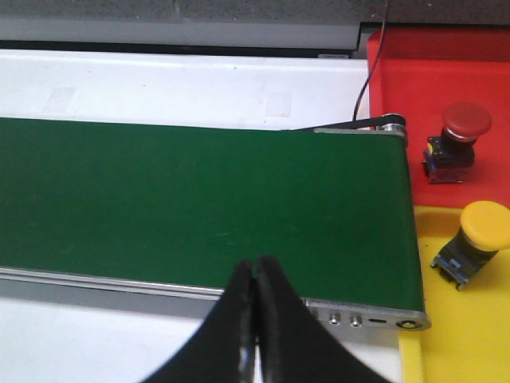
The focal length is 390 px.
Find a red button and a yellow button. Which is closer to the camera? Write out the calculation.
Red button: pixel (466, 119), depth ≈ 32.8 cm
Yellow button: pixel (484, 219), depth ≈ 27.5 cm
Comparison: 27.5 < 32.8
Closer to the camera: yellow button
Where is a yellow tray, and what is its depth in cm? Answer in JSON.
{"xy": [464, 349], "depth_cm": 29.7}
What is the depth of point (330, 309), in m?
0.255
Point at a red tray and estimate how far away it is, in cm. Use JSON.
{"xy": [431, 68], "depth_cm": 48.0}
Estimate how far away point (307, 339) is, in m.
0.072
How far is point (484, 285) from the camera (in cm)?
32.4
